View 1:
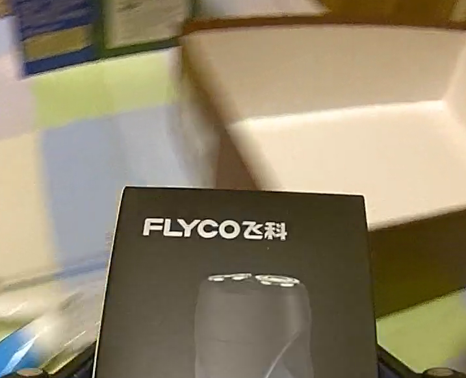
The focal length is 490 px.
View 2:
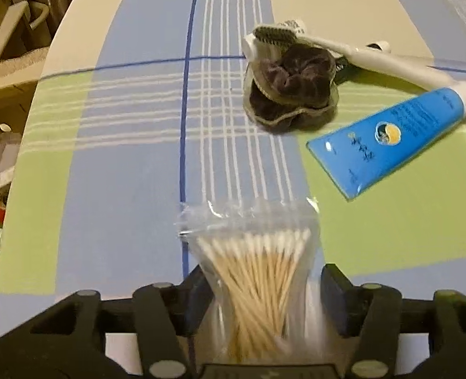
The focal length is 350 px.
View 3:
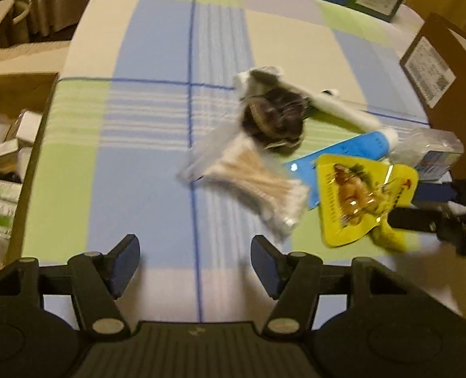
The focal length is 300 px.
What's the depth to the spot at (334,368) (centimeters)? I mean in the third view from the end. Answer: 11.9 centimeters
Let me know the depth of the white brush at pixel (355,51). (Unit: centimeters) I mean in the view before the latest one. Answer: 22.2 centimeters
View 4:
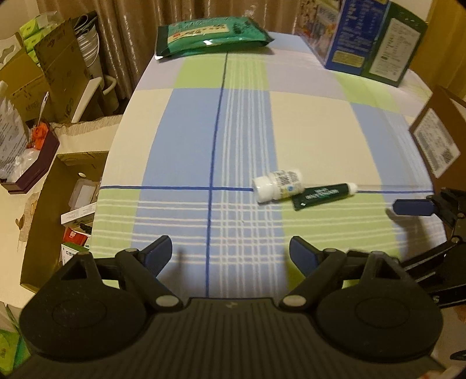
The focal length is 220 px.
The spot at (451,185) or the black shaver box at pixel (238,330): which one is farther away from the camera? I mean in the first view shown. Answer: the spot at (451,185)
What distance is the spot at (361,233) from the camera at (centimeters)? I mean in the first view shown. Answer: 14.3 centimeters
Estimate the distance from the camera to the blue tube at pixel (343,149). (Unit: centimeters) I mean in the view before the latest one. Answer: 26.3 centimeters
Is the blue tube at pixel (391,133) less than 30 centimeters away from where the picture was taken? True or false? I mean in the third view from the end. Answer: true
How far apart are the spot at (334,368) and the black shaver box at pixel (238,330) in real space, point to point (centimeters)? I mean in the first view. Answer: 2.8 centimeters
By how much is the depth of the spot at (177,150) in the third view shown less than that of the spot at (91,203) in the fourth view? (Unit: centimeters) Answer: 23.5 centimeters
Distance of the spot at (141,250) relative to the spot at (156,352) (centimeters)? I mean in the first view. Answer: 3.1 centimeters
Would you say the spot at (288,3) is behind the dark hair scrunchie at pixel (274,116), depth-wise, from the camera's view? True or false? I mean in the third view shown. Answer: true
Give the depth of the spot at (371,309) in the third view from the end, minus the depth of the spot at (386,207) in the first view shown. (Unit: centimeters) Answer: -33.6 centimeters
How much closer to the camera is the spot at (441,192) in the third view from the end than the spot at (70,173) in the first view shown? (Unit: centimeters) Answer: 21.8 centimeters
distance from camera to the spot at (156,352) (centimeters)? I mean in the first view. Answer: 12.2 centimeters
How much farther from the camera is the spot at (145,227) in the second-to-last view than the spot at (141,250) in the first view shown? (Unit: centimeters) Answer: 5.7 centimeters
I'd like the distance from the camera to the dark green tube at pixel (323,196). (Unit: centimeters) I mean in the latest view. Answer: 21.3 centimeters
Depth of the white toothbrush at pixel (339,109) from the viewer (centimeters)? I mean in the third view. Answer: 28.2 centimeters
